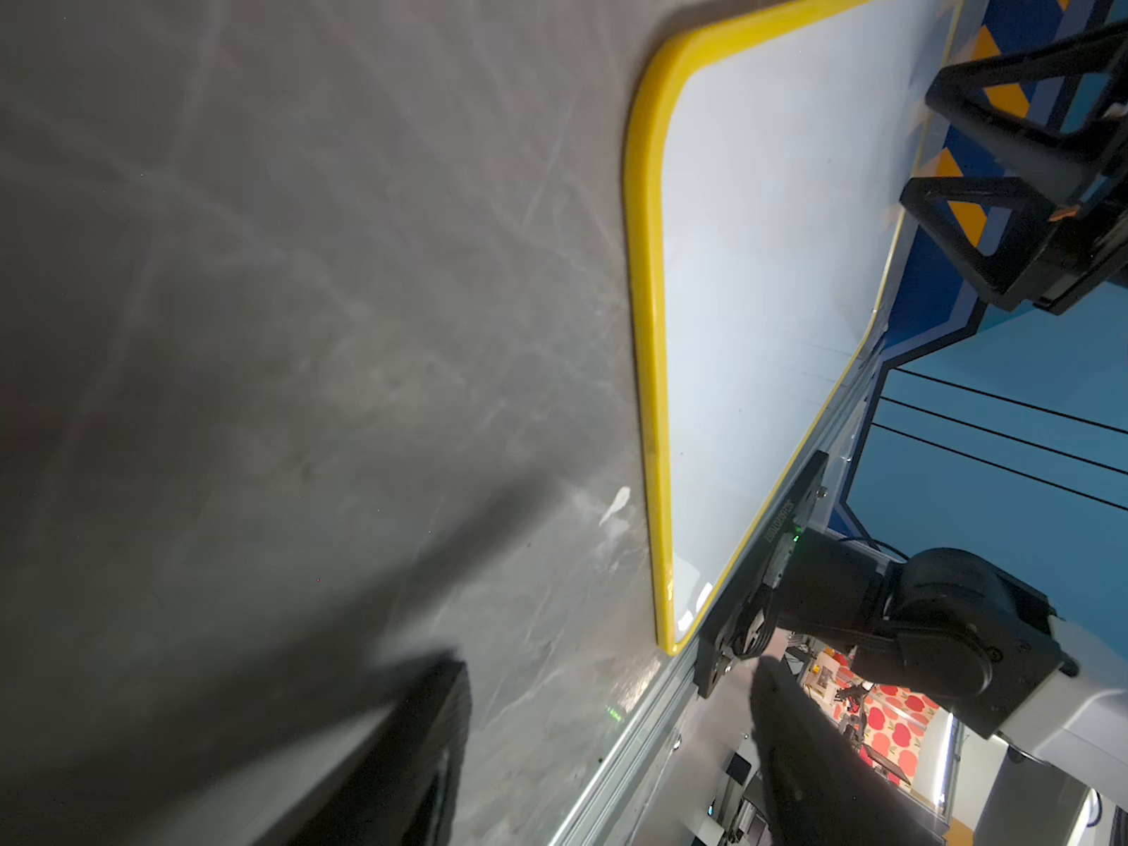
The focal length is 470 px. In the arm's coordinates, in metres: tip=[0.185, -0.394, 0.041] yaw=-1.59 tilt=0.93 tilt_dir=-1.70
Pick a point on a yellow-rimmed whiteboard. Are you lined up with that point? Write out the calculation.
Yellow-rimmed whiteboard: at (778, 113)
Going straight down, the gripper lands at: (528, 618)
Offset right in the image ≈ 0.092 m
Offset up in the image ≈ 0.090 m
Image right, in the arm's axes = (cos(yaw), sin(yaw)) = (cos(-1.59), sin(-1.59)) = (-0.019, -1.000)
Image up, in the arm's axes = (-sin(yaw), cos(yaw)) = (1.000, -0.019)
Move = offset right × image right + offset up × image up = 0.092 × (-0.019, -1.000) + 0.090 × (1.000, -0.019) = (0.088, -0.094) m
Goal = tip + move = (0.185, -0.394) + (0.088, -0.094) = (0.273, -0.488) m
Distance to move = √(0.088² + (-0.094)²) = 0.129 m
Lined up (within 0.02 m)? 0.129 ≥ 0.02, so no
